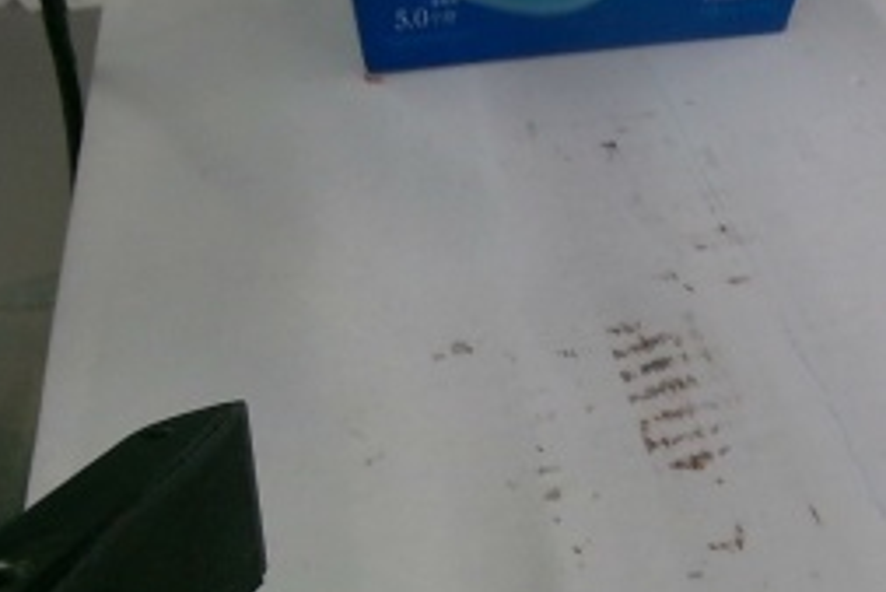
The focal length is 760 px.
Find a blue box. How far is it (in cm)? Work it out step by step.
Position in the image: (443, 12)
Edges: (358, 19), (786, 19)
Apparent size = 786 − 358 = 428 px
Actual size ≈ 24.0 cm
Depth = focal length × actual size ÷ apparent size = 760 × 24.0 ÷ 428 = 42.6 cm
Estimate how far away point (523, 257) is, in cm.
34.0
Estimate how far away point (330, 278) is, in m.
0.329
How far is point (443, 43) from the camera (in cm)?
40.3
